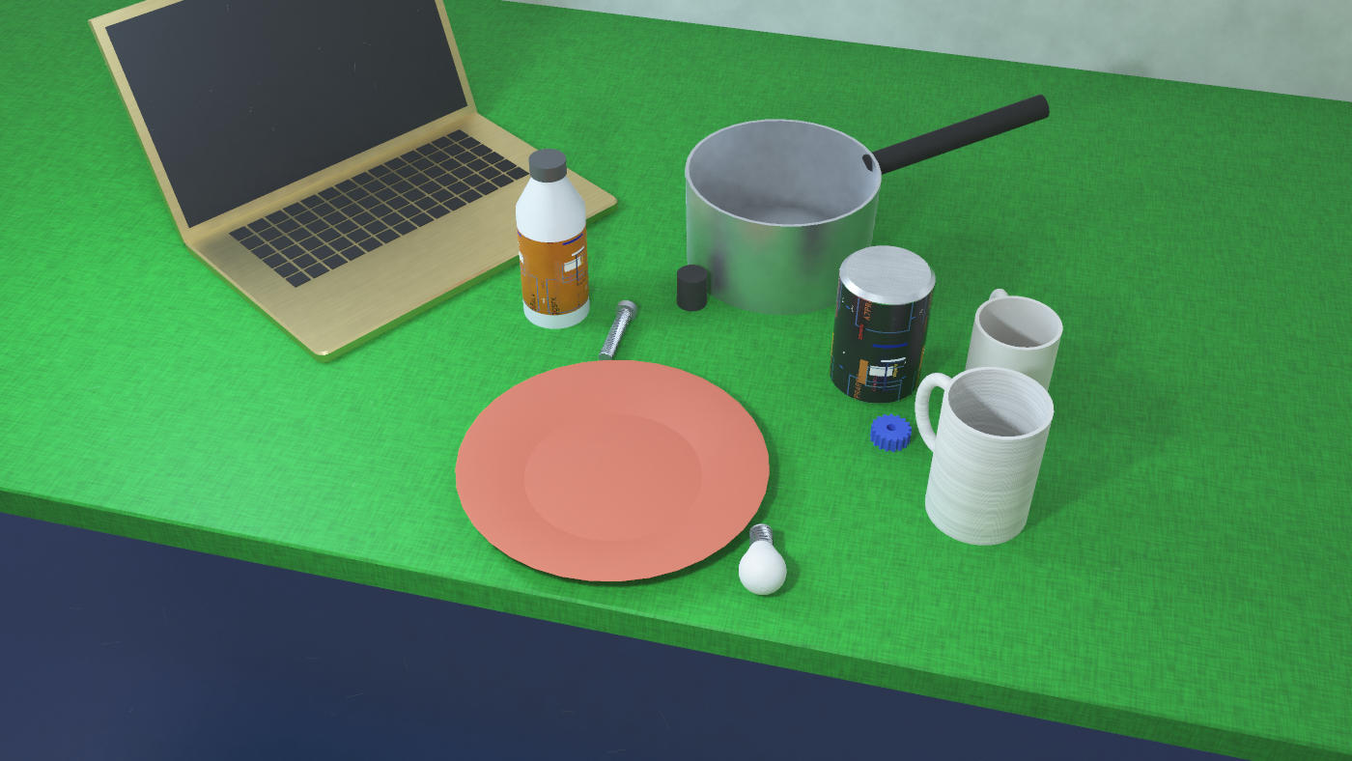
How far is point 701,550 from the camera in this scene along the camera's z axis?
3.247ft

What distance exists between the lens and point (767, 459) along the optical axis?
41.64 inches

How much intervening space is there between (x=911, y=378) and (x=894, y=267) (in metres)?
0.094

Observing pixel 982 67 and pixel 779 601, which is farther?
pixel 982 67

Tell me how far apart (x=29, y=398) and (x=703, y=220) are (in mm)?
569

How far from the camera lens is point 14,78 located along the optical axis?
1515 mm

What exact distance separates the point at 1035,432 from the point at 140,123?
2.648 feet

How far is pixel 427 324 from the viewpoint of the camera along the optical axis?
1204 millimetres

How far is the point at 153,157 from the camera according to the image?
1239 mm

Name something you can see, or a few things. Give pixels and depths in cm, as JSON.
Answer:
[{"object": "cylinder", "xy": [691, 288], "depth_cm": 120.3}, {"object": "can", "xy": [881, 324], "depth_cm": 107.1}]

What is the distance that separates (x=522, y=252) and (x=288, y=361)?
0.216m

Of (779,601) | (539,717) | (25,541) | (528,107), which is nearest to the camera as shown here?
(779,601)

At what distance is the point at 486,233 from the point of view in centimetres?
128.5

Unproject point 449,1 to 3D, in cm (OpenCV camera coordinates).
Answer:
(-26.8, -44.9, 165.9)

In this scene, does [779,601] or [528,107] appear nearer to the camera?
[779,601]

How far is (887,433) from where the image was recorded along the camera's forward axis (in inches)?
42.87

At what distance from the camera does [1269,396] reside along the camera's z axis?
44.96 inches

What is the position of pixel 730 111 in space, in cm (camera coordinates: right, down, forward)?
(5.7, -28.3, 147.4)
